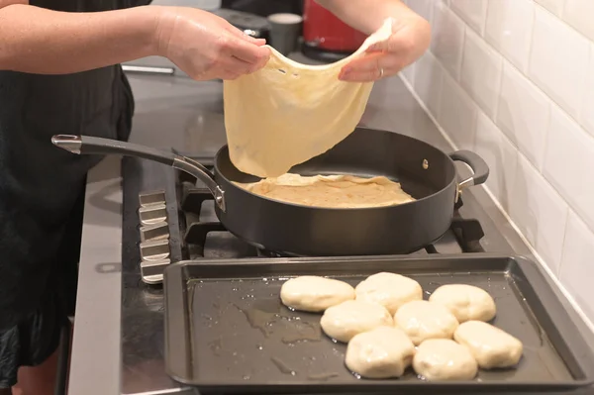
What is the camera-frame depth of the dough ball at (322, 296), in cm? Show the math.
Edge pixels: (280, 292), (355, 296)
True size parallel to the image plane: about 7.4 cm
Size in pixels = sqrt((355 - 280)^2 + (296 - 292)^2) = 75 px
Focal length: about 1190 px
Distance from the camera = focal length * true size / size in pixels = 1190 * 7.4 / 75 = 117.4 cm
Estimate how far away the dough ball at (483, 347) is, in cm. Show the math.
Edge pixels: (456, 328), (517, 363)
True size parallel to the image plane: about 6.5 cm
Size in pixels = sqrt((517 - 456)^2 + (363 - 328)^2) = 70 px
Distance from the camera = focal length * true size / size in pixels = 1190 * 6.5 / 70 = 110.5 cm
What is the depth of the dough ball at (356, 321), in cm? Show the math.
Edge pixels: (323, 331), (385, 307)
True size parallel to the image plane: about 6.3 cm
Size in pixels = sqrt((385 - 323)^2 + (331 - 307)^2) = 66 px
Distance from the camera = focal length * true size / size in pixels = 1190 * 6.3 / 66 = 113.6 cm
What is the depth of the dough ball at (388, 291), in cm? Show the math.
Edge pixels: (367, 276), (421, 299)
True size parallel to the image plane: about 5.7 cm
Size in pixels = sqrt((421 - 367)^2 + (299 - 276)^2) = 59 px
Distance from the camera = focal length * true size / size in pixels = 1190 * 5.7 / 59 = 115.0 cm
